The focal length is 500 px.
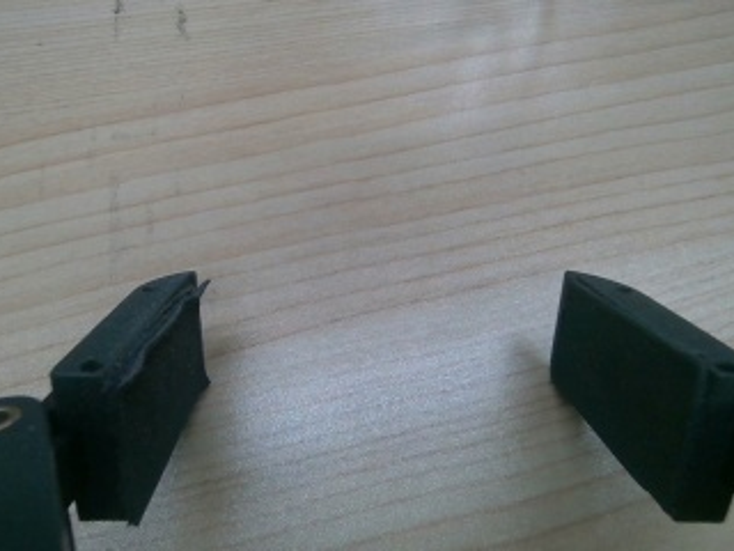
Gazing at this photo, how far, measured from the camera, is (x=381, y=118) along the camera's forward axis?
145 mm

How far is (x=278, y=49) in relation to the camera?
6.15 inches

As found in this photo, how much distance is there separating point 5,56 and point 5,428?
14.7 centimetres

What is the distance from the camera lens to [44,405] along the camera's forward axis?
6.1 cm

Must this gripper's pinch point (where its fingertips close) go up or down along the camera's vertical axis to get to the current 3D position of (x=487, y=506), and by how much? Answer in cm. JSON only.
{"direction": "down", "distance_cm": 3.8}

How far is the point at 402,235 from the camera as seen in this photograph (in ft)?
0.419

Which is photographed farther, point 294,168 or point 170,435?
point 294,168

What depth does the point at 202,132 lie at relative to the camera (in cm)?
13.9

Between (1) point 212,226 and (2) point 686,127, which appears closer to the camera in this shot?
(1) point 212,226

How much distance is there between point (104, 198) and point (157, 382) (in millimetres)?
76

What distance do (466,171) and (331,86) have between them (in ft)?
0.160

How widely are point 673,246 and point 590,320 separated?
0.061 metres

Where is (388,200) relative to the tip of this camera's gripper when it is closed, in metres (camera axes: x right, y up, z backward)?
(0.005, 0.027, -0.018)

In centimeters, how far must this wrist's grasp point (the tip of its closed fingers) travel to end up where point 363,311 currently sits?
0.4

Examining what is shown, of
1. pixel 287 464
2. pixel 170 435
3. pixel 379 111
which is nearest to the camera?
pixel 170 435

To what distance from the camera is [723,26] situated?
172 mm

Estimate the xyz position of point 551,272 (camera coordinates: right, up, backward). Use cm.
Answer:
(4.5, 0.1, -12.6)

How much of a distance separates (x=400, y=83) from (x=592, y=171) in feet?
0.198

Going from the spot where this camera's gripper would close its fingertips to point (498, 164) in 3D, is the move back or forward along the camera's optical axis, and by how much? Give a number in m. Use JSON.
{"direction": "forward", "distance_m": 0.026}

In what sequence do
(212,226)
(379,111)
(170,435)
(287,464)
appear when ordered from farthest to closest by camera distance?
(379,111)
(212,226)
(287,464)
(170,435)

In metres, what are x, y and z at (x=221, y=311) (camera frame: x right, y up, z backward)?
(-0.034, -0.008, -0.115)

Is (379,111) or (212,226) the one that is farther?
(379,111)

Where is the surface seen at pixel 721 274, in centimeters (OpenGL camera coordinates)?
(8.6, 0.0, -12.8)

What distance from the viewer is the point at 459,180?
0.448 feet

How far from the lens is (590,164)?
142 millimetres

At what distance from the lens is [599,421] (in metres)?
0.086

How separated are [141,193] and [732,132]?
16.7 centimetres
